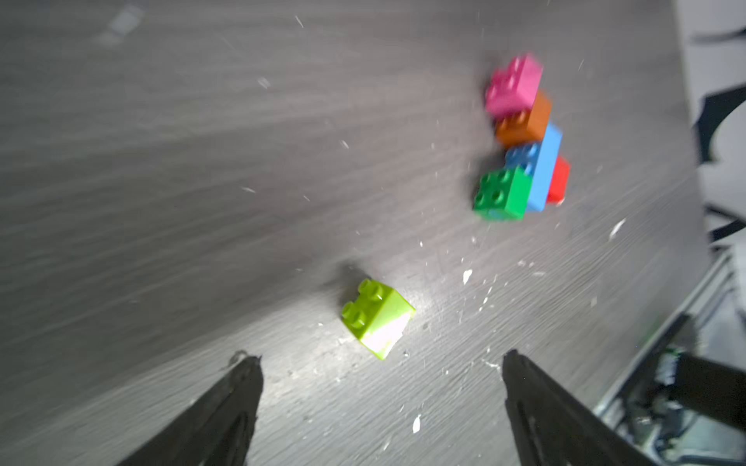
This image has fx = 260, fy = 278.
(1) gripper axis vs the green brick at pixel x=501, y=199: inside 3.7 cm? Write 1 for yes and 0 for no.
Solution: 0
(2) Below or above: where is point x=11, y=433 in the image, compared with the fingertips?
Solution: Point x=11, y=433 appears below the fingertips in the image.
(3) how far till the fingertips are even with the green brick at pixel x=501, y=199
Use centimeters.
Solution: Roughly 11.1 cm.
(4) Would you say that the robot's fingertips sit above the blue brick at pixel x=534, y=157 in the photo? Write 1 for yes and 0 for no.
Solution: 0.
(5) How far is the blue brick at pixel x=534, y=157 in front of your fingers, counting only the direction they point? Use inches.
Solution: About 5.5 in along the axis.
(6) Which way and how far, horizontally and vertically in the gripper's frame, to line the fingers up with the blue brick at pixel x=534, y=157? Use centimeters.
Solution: The sideways and vertical offset from the gripper's axis to the blue brick at pixel x=534, y=157 is 11.9 cm right and 4.0 cm up.
